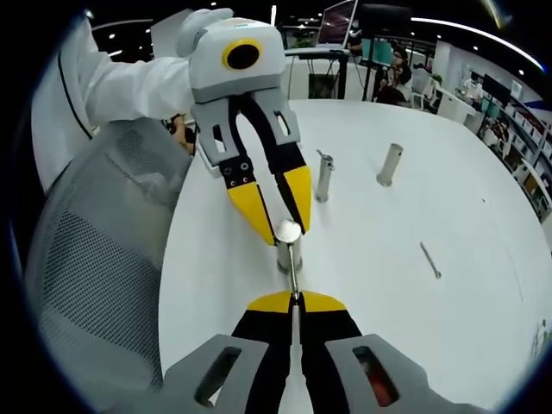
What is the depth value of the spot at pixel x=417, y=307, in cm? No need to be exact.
roughly 14 centimeters

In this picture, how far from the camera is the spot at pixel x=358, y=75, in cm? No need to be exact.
roughly 140 centimeters

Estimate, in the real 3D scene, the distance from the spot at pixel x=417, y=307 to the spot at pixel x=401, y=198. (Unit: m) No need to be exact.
roughly 0.16 meters

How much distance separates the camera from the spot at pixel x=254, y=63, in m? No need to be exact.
roughly 0.10 meters

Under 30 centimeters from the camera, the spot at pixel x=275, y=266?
yes

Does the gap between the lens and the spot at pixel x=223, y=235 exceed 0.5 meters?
no

